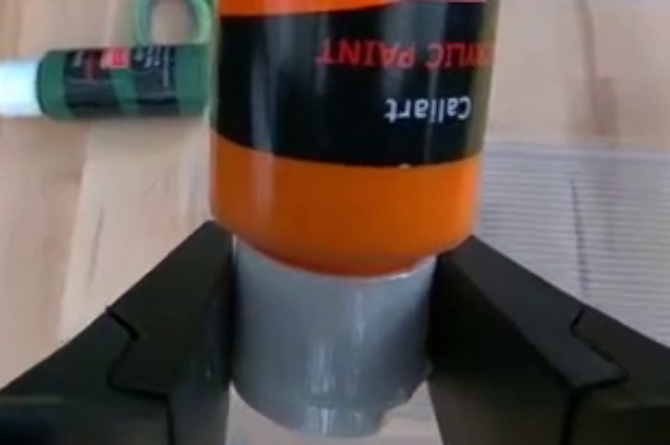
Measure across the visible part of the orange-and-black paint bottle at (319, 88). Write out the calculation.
Physical size ≈ 3.0 cm
Edge pixels: (217, 87), (488, 92)
Apparent size = sqrt((488 - 217)^2 + (92 - 87)^2) = 271 px
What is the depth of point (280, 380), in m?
0.085
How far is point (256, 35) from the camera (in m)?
0.077
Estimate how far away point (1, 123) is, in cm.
34.6
